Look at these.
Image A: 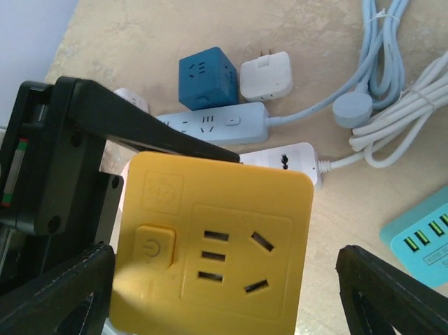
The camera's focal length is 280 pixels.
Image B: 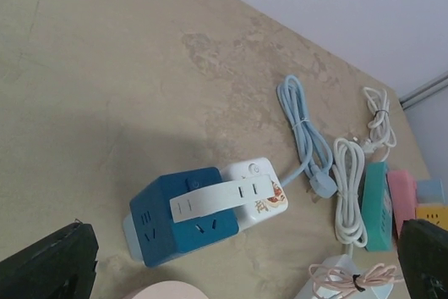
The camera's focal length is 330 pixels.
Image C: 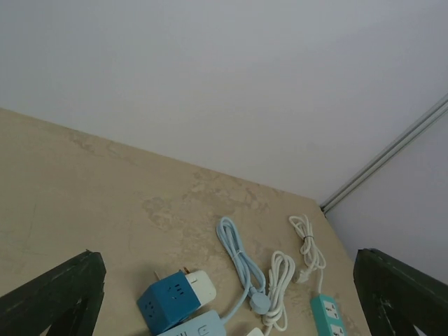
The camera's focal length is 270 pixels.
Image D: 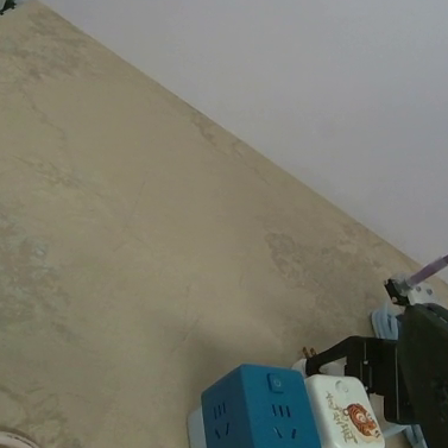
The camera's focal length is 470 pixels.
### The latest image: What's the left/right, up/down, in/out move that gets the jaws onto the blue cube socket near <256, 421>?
Head 0.050 m right, 0.220 m down and 0.139 m forward.

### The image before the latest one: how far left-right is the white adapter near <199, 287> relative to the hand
Roughly 0.046 m left.

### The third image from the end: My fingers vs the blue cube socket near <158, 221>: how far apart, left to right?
Probably 0.065 m left.

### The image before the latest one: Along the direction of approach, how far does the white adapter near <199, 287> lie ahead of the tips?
Around 0.259 m forward.

